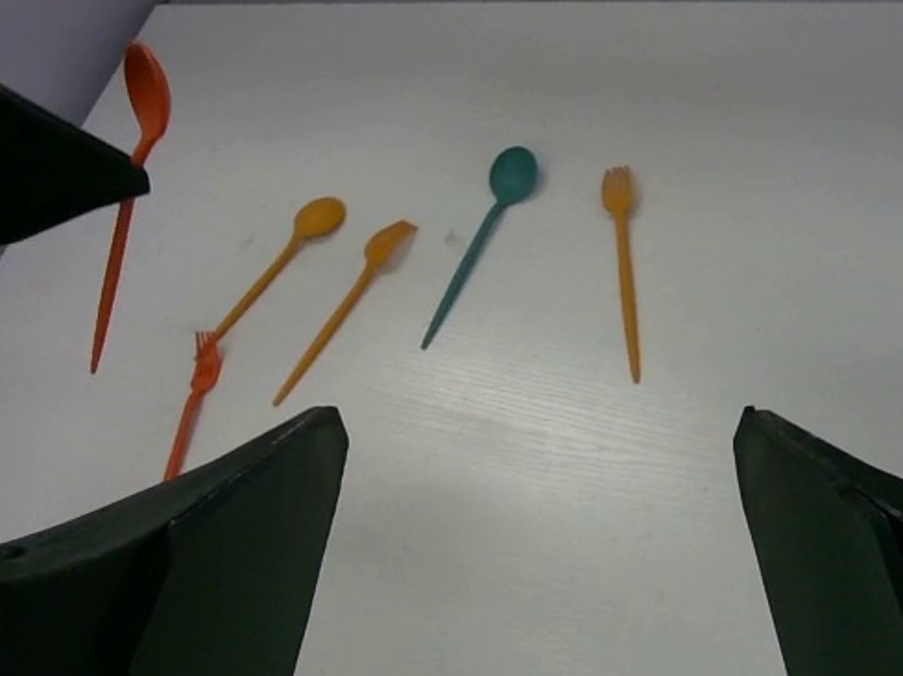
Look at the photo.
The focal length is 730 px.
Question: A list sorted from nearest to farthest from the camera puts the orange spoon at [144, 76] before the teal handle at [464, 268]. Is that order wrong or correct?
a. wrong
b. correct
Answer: b. correct

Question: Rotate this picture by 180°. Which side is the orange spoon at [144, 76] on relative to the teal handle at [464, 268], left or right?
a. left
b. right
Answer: b. right

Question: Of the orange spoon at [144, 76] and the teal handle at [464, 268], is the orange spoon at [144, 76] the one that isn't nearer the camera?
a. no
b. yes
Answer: a. no

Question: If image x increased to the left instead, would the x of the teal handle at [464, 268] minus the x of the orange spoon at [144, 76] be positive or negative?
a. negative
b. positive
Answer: a. negative

